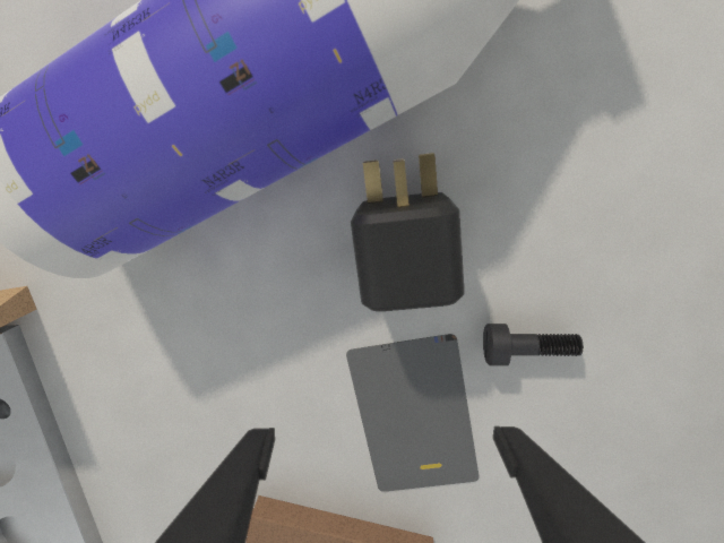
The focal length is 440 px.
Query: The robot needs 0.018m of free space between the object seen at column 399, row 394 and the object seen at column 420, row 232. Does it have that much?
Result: yep
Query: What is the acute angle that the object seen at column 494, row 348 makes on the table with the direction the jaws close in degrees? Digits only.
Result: 2
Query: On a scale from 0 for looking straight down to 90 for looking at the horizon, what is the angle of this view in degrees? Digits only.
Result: 18
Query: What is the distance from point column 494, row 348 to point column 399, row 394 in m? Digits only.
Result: 0.056
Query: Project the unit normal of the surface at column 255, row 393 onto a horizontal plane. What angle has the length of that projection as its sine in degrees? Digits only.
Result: 0
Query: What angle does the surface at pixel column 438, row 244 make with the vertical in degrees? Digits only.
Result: 87
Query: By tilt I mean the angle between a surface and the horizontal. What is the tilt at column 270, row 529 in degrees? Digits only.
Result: 0
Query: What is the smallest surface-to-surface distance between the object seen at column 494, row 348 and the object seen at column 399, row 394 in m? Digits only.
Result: 0.011
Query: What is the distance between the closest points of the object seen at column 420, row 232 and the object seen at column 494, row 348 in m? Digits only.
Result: 0.029
